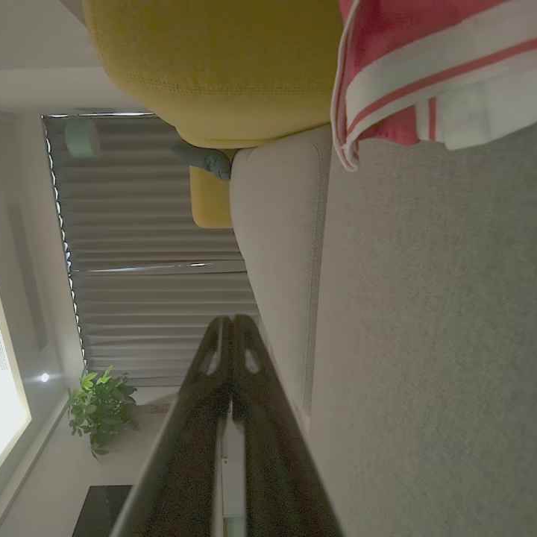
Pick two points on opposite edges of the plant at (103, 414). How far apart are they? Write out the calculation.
Actual size ≈ 73.1 cm
Endpoints: (101, 376), (105, 452)
Size in pixels = √((105 − 101)² + (452 − 376)²) = 76 px
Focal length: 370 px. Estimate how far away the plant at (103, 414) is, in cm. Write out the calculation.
Distance from the camera = focal length × actual size ÷ size in pixels = 370 × 73.1 ÷ 76 = 355.9 cm
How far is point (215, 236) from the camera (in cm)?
386.6
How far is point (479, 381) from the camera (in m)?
0.164
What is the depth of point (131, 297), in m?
4.058
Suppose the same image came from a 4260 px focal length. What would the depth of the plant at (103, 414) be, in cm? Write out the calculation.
Distance from the camera = focal length × actual size ÷ size in pixels = 4260 × 73.1 ÷ 76 = 4097.4 cm
